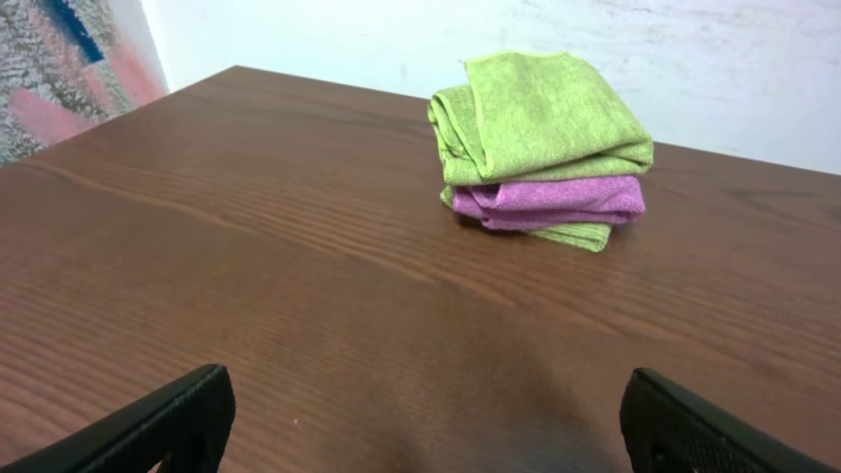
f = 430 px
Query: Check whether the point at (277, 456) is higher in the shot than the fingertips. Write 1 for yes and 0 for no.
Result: 0.
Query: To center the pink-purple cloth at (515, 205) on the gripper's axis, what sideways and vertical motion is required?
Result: 7.0 centimeters to the right / 4.8 centimeters down.
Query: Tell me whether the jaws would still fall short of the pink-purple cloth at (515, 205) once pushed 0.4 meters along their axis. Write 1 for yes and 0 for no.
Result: 0
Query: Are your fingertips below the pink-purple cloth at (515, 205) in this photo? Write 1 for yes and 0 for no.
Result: 1.
